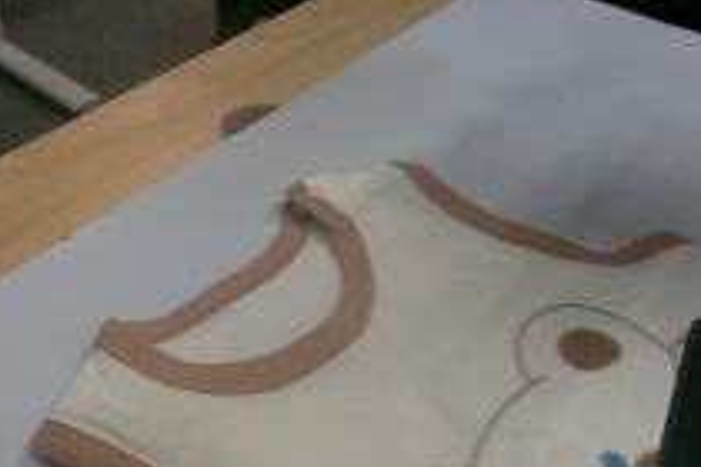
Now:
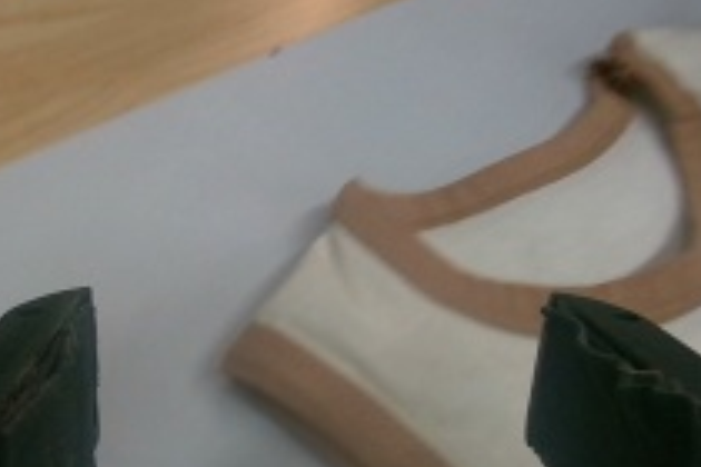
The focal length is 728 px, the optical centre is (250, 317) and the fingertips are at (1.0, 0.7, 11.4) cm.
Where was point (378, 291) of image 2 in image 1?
[127, 386]
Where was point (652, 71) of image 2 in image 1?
[316, 205]
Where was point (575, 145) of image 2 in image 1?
[267, 264]
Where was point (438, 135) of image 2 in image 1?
[176, 275]
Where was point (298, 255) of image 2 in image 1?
[75, 373]
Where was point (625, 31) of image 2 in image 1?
[298, 180]
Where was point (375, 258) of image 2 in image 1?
[124, 366]
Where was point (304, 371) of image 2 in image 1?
[79, 443]
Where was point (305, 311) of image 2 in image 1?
[78, 407]
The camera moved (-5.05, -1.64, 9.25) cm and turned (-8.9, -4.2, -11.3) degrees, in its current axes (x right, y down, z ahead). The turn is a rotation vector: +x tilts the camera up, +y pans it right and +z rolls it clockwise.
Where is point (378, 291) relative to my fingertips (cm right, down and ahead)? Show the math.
In image 1: (127, 386)
Lens distortion: small
Corrected for the turn = (127, 386) rotated by (8.9, 4.2, 11.3) degrees = (181, 253)
Disparity in x = 181 - 378 = -197 px
Pixels from centre = 181 - 250 = -69 px
Depth = (focal length * move right - pixels from centre * move ahead) / disparity = (728 * (-5.05) - (-69) * 9.25) / (-197) = (-3676.4 - (-638.25)) / (-197) = -3038.15 / (-197) = 15.4 cm
Right of the camera = (x - centre x) * depth / focal length = (378 - 250) * 15.4 / 728 = 2.7 cm
Down from the camera = (y - centre y) * depth / focal length = (291 - 317) * 15.4 / 728 = -0.6 cm
From the fingertips = (right, down, depth) - fingertips = (2.7, -0.6, 15.4) - (1.0, 0.7, 11.4) = (1.7, -1.3, 4.0) cm
Between the fingers? no
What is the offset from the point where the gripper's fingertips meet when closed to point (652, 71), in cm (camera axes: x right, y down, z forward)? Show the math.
In image 1: (316, 205)
Lens distortion: small
Corrected for the turn = (316, 205) rotated by (8.9, 4.2, 11.3) degrees = (407, 106)
Disparity in x = 407 - 652 = -245 px
Pixels from centre = 407 - 250 = 157 px
Depth = (focal length * move right - pixels from centre * move ahead) / disparity = (728 * (-5.05) - 157 * 9.25) / (-245) = (-3676.4 - 1452.25) / (-245) = -5128.65 / (-245) = 20.9 cm
Right of the camera ≈ 11.7 cm
Down from the camera ≈ -7.2 cm
From the fingertips = (right, down, depth) - fingertips = (11.7, -7.2, 20.9) - (1.0, 0.7, 11.4) = (10.7, -7.9, 9.5) cm
Between the fingers? no
